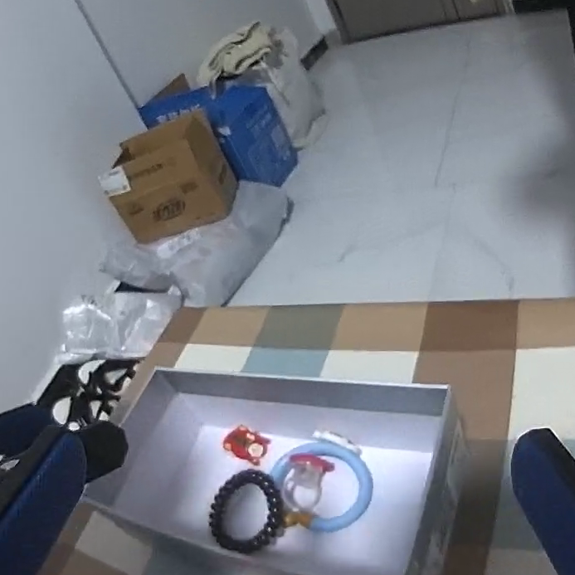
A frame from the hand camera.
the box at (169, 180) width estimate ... 29.1 cm
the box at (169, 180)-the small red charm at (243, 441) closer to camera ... The small red charm
